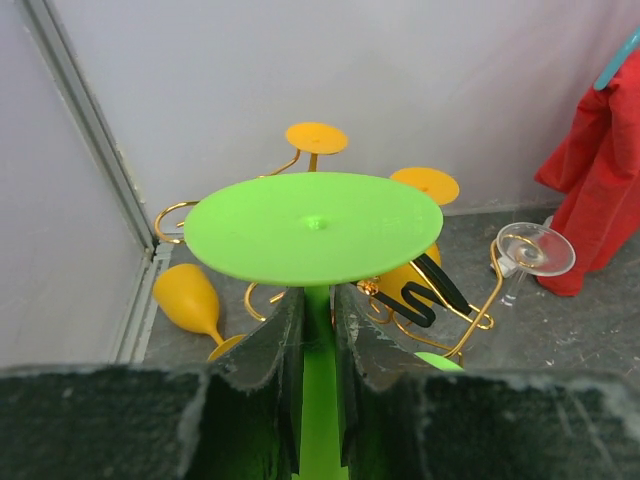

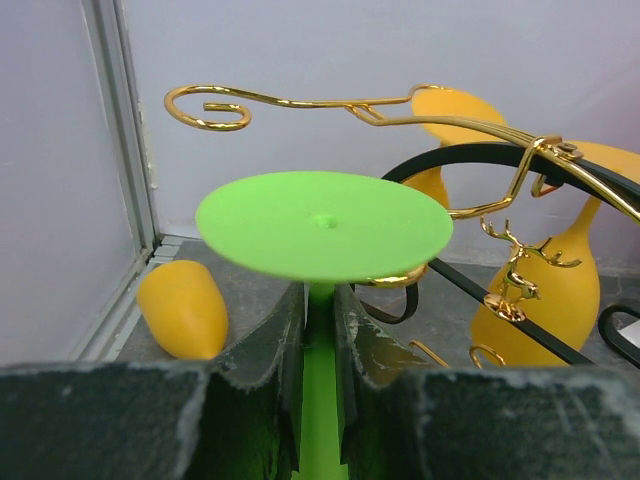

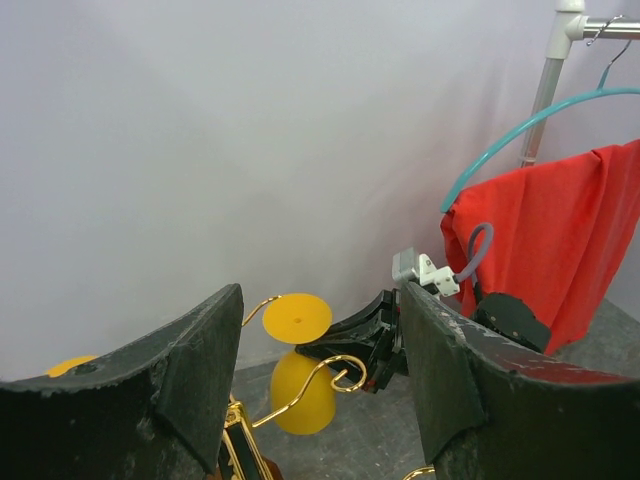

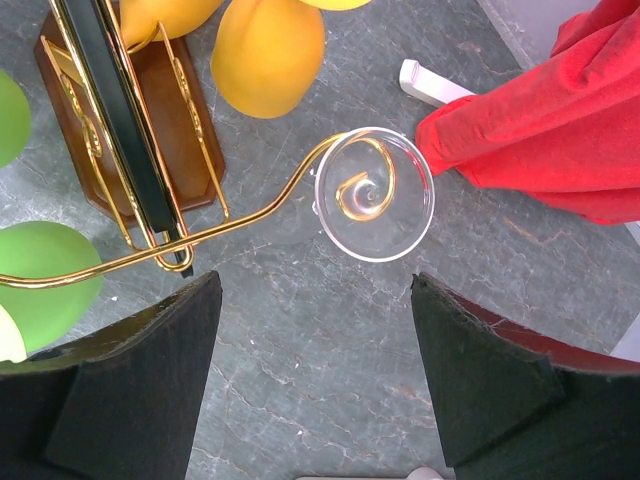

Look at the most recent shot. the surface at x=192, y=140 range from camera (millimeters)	402
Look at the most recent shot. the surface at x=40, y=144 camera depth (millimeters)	371
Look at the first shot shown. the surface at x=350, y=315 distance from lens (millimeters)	107
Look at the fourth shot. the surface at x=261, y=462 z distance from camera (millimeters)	439
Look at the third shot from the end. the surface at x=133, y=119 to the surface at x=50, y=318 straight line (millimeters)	269
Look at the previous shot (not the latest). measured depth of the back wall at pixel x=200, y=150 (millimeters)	486
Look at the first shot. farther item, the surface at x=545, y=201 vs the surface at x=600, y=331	surface at x=545, y=201
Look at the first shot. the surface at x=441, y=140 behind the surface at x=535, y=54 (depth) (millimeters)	91
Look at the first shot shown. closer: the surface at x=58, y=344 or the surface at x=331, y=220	surface at x=331, y=220
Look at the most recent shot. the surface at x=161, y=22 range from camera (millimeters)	334
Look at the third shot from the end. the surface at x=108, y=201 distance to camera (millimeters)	519
